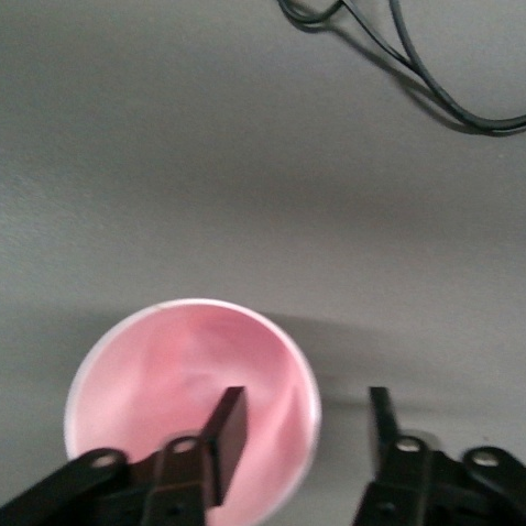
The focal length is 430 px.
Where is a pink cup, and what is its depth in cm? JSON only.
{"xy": [152, 380], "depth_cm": 17.3}
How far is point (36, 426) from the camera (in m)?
0.20
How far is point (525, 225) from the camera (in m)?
0.23
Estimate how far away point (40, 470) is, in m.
0.20
